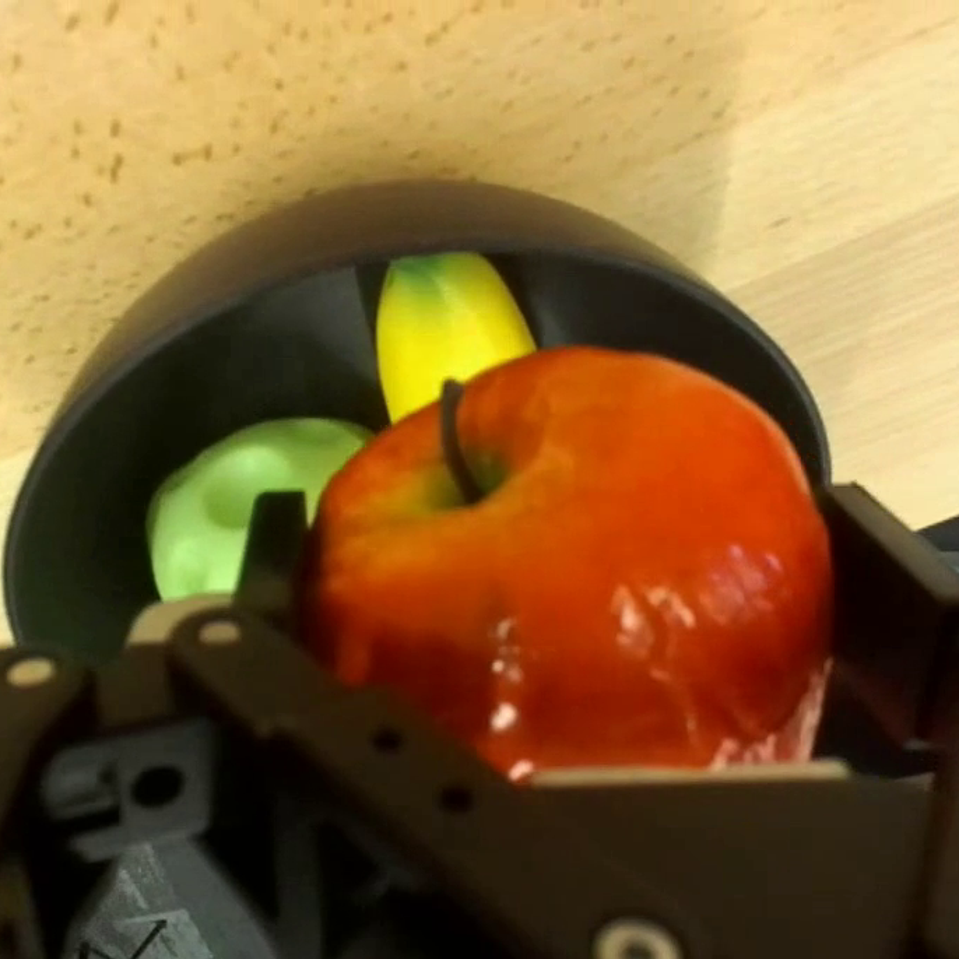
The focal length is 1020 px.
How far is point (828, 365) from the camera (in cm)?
26.9
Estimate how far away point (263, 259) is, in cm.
16.6
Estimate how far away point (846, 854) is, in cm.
8.6
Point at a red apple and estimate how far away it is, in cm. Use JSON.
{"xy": [618, 559], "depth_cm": 12.5}
